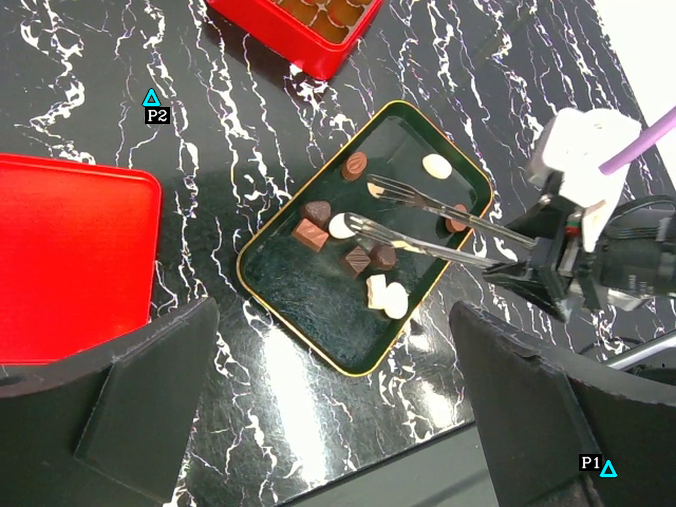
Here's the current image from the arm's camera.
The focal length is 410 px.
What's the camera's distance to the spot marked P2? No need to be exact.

44cm

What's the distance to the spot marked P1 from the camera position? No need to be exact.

7cm

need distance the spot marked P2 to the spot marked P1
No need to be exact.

49cm

